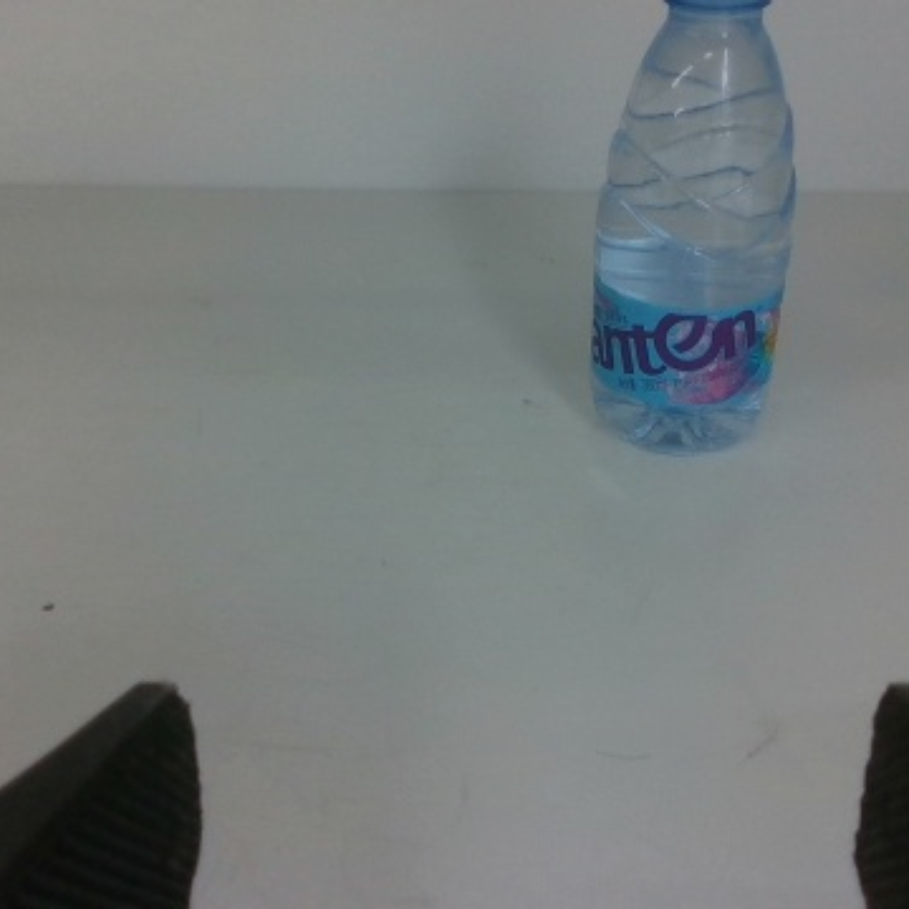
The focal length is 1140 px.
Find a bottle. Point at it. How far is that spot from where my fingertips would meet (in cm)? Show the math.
Where the fingertips would meet: at (538, 756), depth ≈ 11.9 cm
Bottle: at (695, 200), depth ≈ 35.5 cm
Forward = object depth − fingertip depth = 35.5 − 11.9 = 23.6 cm
Right of the fingertips ≈ 6.2 cm
Down from the fingertips ≈ -11.0 cm
Total distance = √(forward² + right² + down²) = √(23.6² + 6.2² + (-11.0)²) = 26.8 cm
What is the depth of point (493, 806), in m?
0.285
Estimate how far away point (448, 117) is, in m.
0.601
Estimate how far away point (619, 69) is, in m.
0.580
